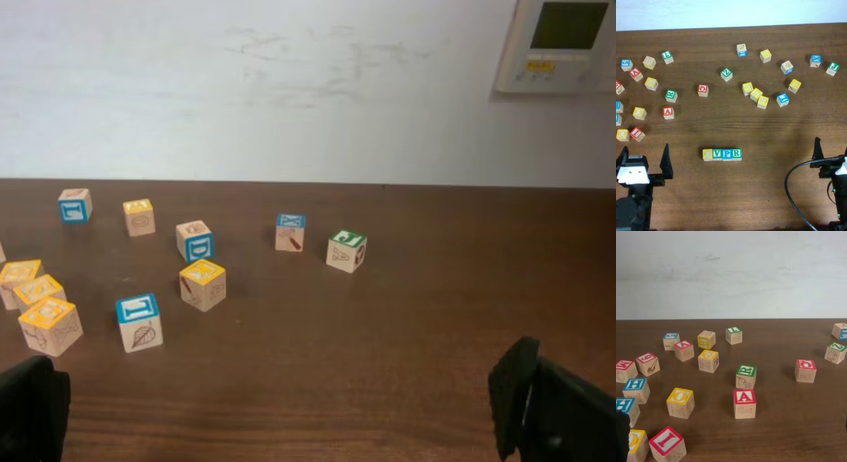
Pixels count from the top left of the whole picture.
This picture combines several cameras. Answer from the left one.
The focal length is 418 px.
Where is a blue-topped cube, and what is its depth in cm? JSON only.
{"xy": [139, 321], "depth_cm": 31.5}
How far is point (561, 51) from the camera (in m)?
0.531
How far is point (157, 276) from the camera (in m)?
0.412
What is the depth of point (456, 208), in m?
0.560
